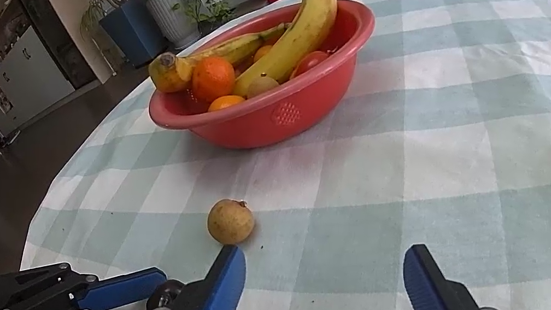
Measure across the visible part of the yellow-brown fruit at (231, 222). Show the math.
True span ≈ 2.9 cm
Opposite edges: (206, 222), (255, 222)
Apparent span = 255 − 206 = 49 px
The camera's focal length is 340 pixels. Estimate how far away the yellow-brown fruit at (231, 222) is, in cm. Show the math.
Distance = focal length × true span ÷ apparent span = 340 × 2.9 ÷ 49 = 20.1 cm
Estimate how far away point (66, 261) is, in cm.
23.8
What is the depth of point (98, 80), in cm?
259.5
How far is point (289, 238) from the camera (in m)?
0.19
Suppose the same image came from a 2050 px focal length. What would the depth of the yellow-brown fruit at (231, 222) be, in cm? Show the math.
Distance = focal length × true span ÷ apparent span = 2050 × 2.9 ÷ 49 = 121.3 cm
